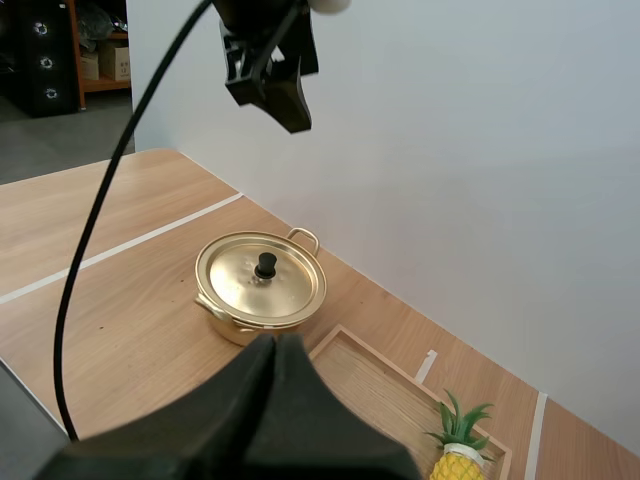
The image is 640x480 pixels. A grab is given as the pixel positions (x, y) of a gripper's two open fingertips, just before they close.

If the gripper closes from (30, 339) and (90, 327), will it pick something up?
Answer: Yes

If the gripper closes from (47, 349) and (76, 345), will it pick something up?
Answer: Yes

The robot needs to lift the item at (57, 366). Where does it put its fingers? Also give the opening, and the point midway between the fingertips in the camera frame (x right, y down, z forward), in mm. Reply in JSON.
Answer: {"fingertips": [[29, 344], [87, 352]], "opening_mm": 50, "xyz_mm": [-245, 98, 357]}

